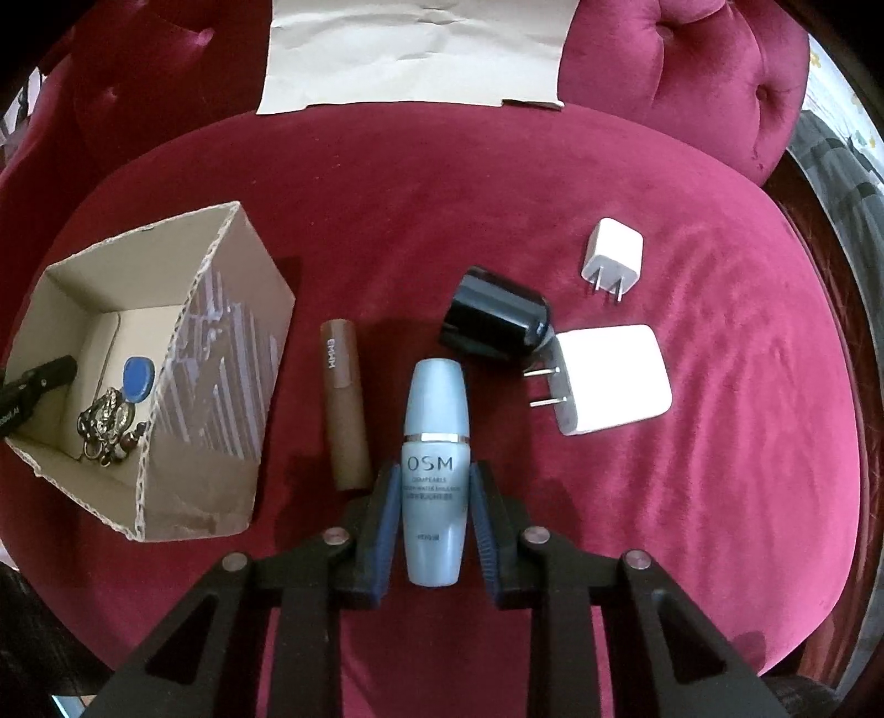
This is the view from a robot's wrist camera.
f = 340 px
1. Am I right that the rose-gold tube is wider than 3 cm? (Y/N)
N
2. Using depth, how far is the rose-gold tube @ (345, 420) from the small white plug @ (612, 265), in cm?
approximately 15 cm
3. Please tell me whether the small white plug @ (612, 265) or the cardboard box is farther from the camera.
the small white plug
